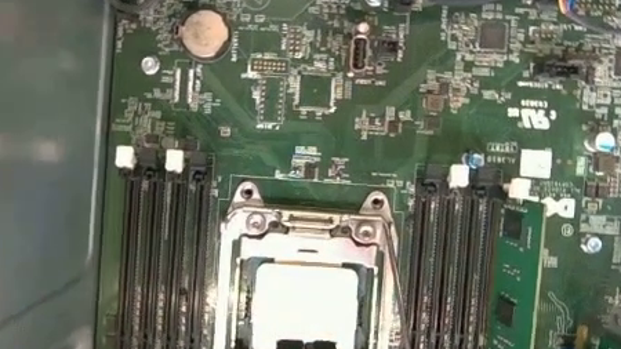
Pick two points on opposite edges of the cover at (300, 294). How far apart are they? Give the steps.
Real size: about 7.9 cm
Edge pixels: (215, 297), (400, 292)
Apparent size = sqrt((400 - 215)^2 + (297 - 292)^2) = 185 px
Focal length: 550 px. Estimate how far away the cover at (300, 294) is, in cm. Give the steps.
Distance = focal length * real size / apparent size = 550 * 7.9 / 185 = 23.5 cm
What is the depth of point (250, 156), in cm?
23.7
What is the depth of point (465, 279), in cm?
23.1
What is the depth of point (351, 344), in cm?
22.9
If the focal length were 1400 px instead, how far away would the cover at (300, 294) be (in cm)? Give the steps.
Distance = focal length * real size / apparent size = 1400 * 7.9 / 185 = 59.8 cm
